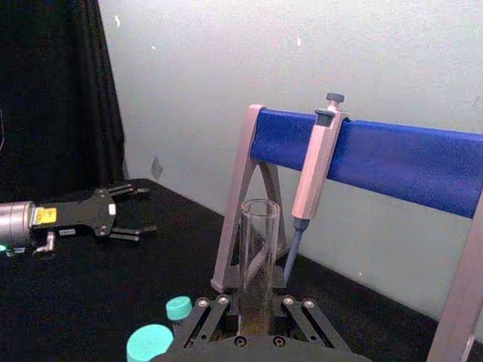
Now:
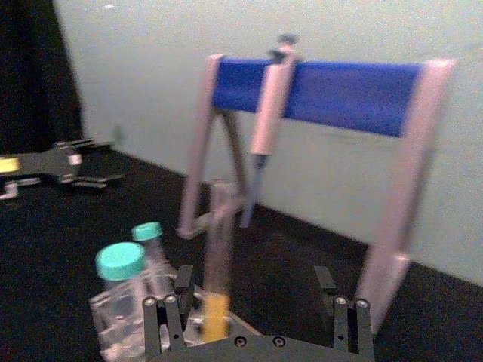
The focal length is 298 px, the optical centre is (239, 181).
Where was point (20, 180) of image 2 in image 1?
[59, 231]
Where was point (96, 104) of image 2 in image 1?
[138, 138]
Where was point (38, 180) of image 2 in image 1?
[75, 231]
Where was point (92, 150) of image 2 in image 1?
[129, 196]
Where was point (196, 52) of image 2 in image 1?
[236, 95]
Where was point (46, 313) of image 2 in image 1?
out of view
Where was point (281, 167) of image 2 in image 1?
[323, 217]
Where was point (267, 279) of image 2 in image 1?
hidden
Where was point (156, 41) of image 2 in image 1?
[197, 83]
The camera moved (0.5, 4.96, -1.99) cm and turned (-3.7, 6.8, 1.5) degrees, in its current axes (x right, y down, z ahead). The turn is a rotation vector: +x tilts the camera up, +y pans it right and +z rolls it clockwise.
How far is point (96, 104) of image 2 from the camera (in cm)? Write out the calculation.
Same point in image 1: (138, 138)
Lens distortion: small
Without the rotation = (138, 138) rotated by (3.7, -6.8, -1.5) degrees = (94, 119)
Parallax in y = 119 − 104 = 15 px
Pixels from centre = 119 − 181 = -62 px
Depth = (focal length × move down − pixels from centre × move ahead) / parallax = (298 × 4.96 − (-62) × (-1.99)) / 15 = (1478.08 − 123.38) / 15 = 1354.7 / 15 = 90.3 cm
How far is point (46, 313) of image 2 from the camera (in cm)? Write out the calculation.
Same point in image 1: out of view, so can't triangulate
Depth ≈ 33.4 cm
